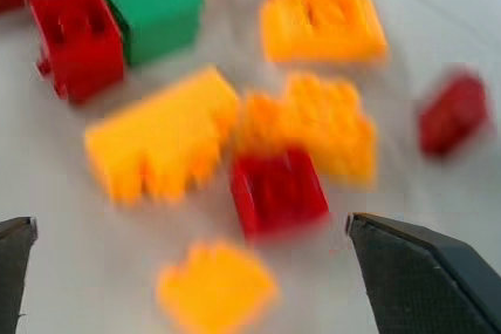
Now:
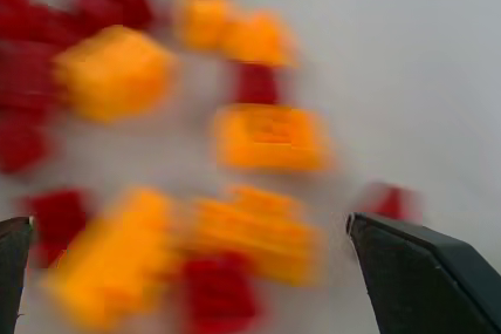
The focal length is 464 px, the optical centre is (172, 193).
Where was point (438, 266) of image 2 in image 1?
on the gripper
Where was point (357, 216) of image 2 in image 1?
on the gripper
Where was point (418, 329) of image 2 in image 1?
on the gripper
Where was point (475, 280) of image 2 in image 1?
on the gripper
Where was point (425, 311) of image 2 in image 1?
on the gripper
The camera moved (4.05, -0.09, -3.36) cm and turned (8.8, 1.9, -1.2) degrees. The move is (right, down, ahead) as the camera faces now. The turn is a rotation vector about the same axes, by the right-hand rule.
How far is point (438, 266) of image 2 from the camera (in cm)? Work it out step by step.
Match in image 1: it moves with the camera, so can't triangulate
Depth by eye ≈ 7.2 cm
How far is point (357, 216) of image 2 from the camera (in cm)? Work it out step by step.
Match in image 1: it moves with the camera, so can't triangulate
Depth by eye ≈ 10.3 cm
